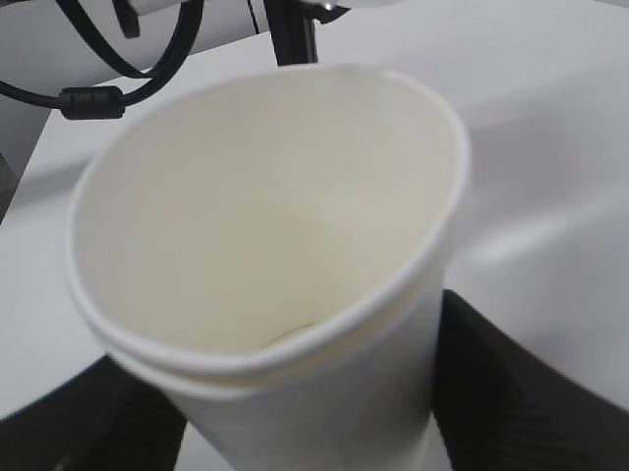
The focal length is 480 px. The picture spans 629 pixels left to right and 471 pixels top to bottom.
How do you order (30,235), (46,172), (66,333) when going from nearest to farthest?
(66,333)
(30,235)
(46,172)

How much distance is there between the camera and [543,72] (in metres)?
0.41

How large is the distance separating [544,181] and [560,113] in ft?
0.29

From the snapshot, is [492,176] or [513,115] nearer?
[492,176]

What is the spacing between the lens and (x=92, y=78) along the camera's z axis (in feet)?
2.31

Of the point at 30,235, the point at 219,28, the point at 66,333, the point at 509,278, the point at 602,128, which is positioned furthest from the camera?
the point at 219,28

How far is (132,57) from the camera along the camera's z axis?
0.69 metres

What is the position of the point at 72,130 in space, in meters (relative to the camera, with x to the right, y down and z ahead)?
(-0.290, -0.104, 0.577)

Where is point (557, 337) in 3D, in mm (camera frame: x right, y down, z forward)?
(103, 51, 207)

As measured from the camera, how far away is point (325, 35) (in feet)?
2.16

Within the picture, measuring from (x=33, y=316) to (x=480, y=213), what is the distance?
0.28 meters

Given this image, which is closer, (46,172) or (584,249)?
(584,249)

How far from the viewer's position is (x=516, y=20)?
53.4 centimetres

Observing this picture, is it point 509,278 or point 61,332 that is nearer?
point 509,278

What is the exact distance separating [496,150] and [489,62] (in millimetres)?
165

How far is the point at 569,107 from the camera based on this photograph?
356mm

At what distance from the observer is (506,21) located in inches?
21.16

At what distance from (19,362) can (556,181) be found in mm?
329

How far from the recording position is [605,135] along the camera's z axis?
1.041 feet

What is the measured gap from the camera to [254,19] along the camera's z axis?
756 millimetres

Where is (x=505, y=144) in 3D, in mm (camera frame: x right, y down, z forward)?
(131, -51, 336)

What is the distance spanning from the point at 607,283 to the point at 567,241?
0.03m

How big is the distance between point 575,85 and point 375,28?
0.32 meters
